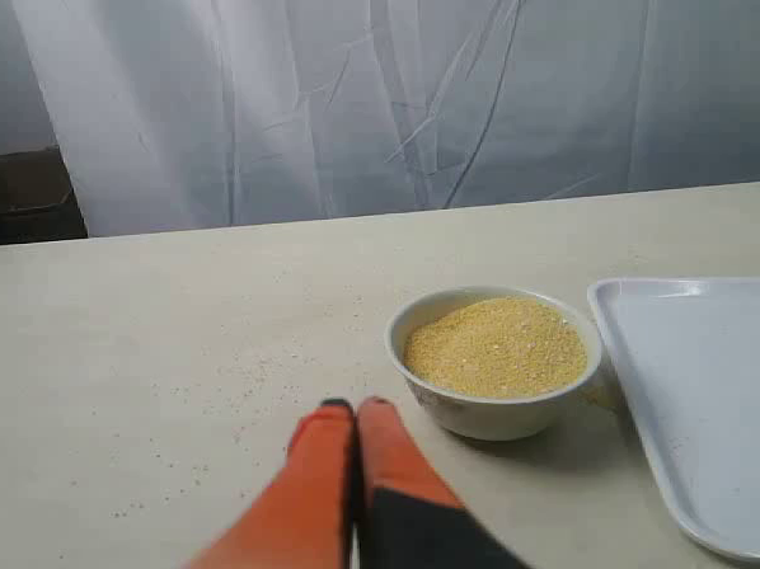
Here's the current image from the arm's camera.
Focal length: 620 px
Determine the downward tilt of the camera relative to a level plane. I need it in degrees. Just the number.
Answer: 29
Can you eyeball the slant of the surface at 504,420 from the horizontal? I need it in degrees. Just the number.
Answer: 72
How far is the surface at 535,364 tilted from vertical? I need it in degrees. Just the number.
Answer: 86
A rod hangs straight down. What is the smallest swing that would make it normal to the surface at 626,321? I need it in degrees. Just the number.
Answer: 0
